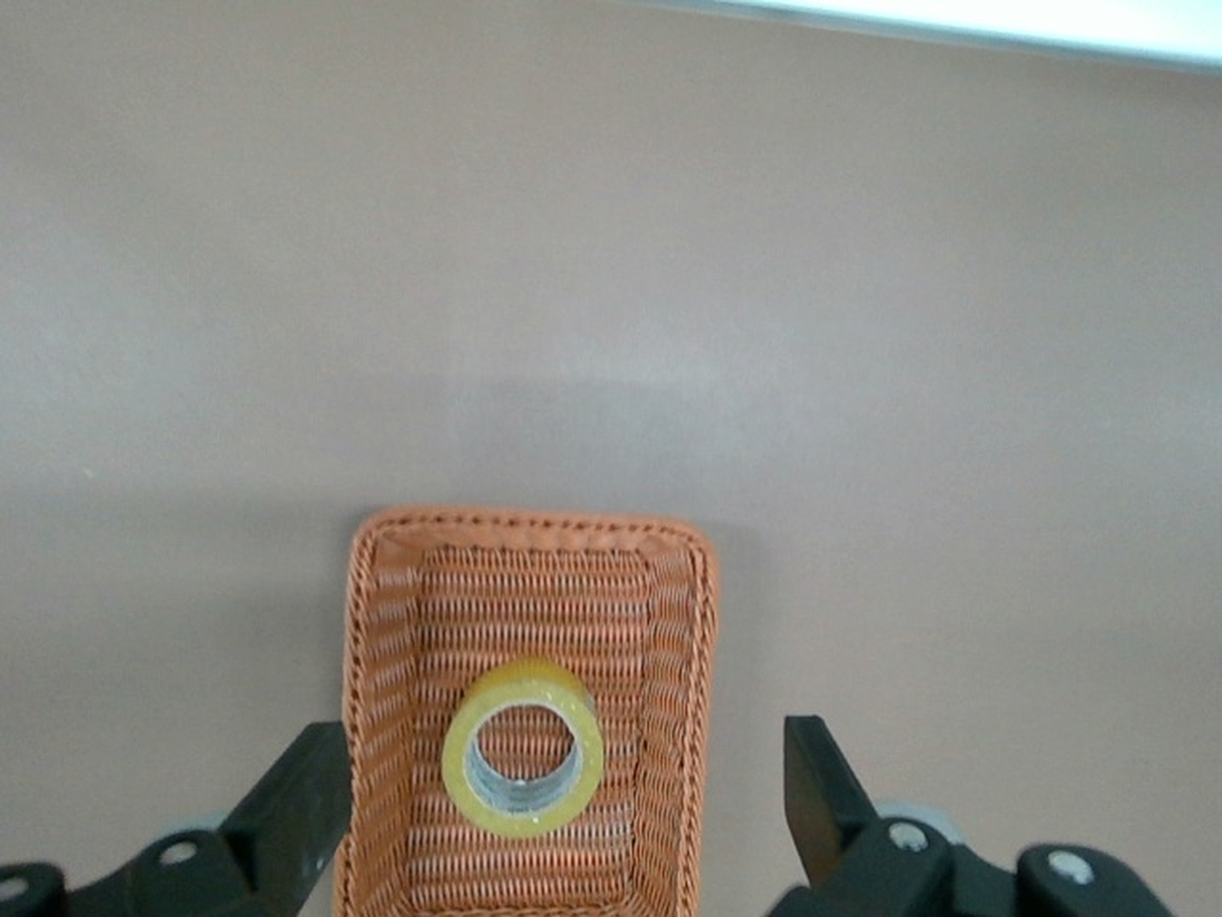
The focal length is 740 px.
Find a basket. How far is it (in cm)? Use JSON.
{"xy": [461, 593], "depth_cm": 54.1}
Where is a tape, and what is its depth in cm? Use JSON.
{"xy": [506, 807], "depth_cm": 51.8}
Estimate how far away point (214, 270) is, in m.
0.53
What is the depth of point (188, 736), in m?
0.53
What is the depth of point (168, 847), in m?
0.10
